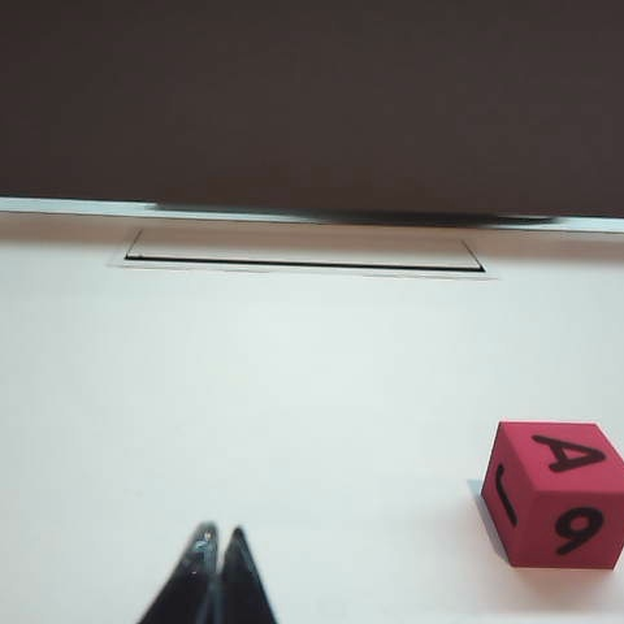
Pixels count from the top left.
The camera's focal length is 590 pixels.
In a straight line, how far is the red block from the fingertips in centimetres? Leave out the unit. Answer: 22.6
